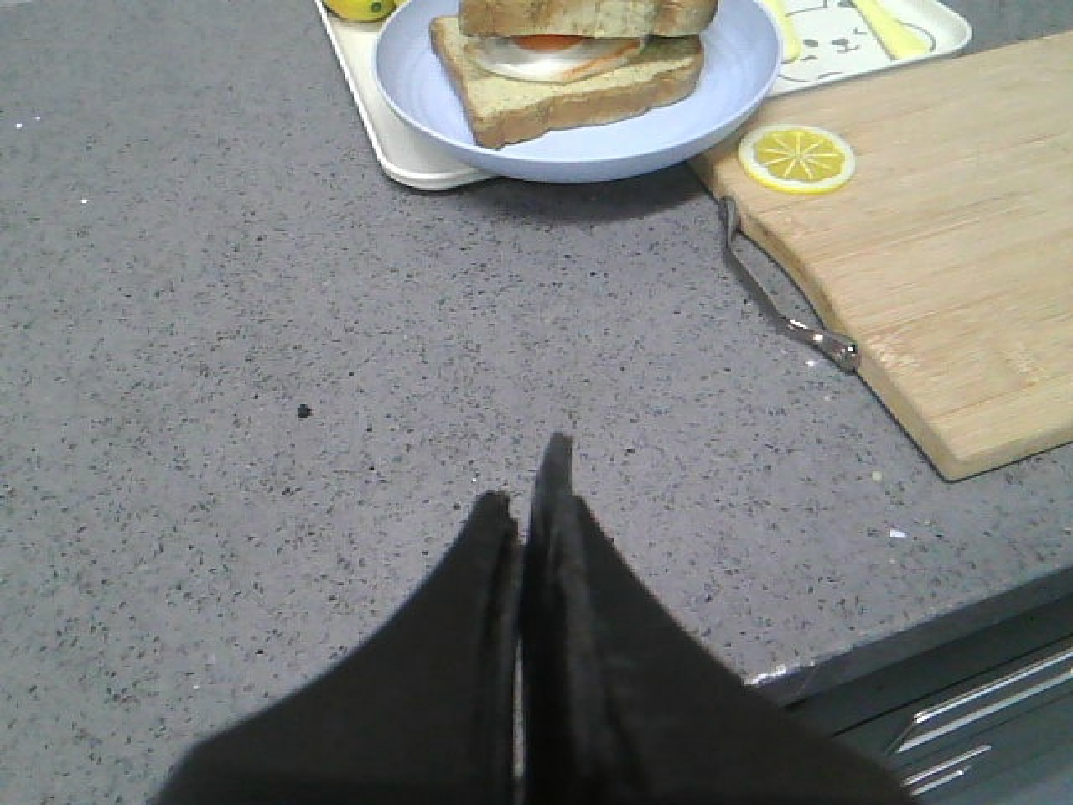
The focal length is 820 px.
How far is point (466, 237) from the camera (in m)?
0.42
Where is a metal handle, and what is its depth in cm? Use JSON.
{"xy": [840, 347], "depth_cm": 35.4}
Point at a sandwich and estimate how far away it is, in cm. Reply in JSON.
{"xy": [533, 67], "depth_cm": 43.6}
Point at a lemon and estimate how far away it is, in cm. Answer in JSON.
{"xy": [792, 158], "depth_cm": 43.1}
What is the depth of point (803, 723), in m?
0.07
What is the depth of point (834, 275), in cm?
37.6
